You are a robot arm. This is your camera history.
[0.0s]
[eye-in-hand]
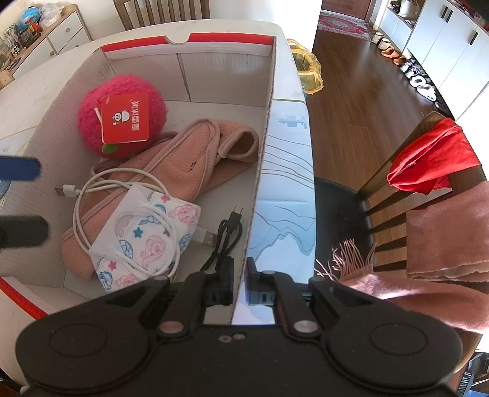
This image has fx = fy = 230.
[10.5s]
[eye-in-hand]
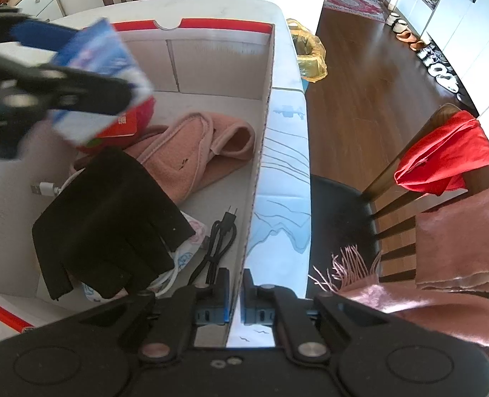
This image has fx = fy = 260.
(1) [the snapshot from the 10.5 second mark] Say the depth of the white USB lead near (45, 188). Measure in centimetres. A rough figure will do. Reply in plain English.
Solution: Looking through the camera, the white USB lead near (45, 188) is about 19 centimetres away.
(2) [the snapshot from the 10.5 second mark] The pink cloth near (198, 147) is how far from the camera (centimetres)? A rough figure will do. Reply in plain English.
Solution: The z-distance from the camera to the pink cloth near (198, 147) is 23 centimetres.
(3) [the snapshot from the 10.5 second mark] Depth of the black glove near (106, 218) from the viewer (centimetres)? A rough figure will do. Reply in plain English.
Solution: From the lens, the black glove near (106, 218) is about 17 centimetres away.
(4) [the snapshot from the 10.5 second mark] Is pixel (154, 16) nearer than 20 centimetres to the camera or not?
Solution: no
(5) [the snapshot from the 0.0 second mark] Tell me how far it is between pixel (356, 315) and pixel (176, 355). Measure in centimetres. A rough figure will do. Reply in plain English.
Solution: Going straight from pixel (356, 315) to pixel (176, 355) covers 5 centimetres.
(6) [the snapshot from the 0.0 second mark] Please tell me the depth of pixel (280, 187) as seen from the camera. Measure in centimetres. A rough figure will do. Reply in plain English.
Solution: From where the picture was taken, pixel (280, 187) is about 21 centimetres away.
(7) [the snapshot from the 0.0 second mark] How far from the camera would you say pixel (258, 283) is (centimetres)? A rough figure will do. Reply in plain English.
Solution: The camera sees pixel (258, 283) at a depth of 10 centimetres.
